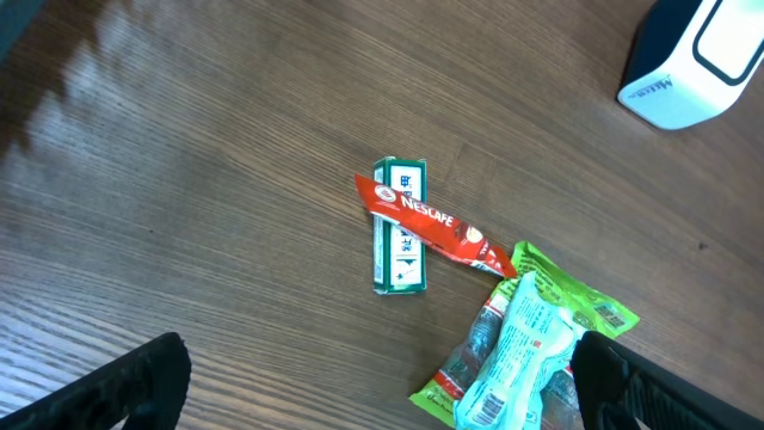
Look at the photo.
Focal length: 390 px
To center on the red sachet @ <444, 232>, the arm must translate right.
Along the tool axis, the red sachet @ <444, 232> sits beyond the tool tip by 7.0 inches.
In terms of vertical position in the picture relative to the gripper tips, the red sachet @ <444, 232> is further up.
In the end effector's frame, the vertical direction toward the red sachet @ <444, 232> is down.
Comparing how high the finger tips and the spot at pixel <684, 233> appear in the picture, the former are lower.
